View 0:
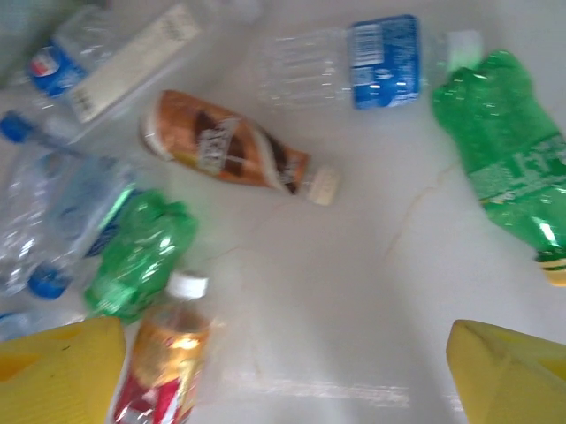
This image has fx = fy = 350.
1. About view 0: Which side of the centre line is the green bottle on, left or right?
Left
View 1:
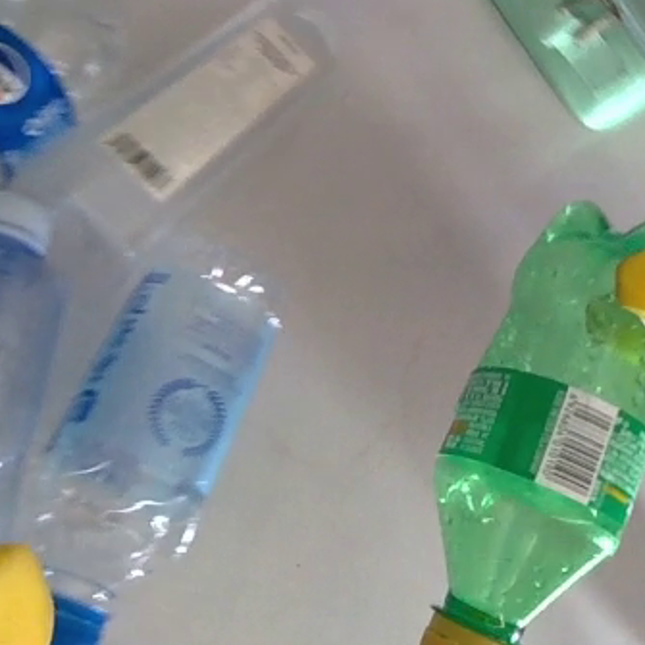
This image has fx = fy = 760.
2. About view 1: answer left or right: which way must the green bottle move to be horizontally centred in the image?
Left
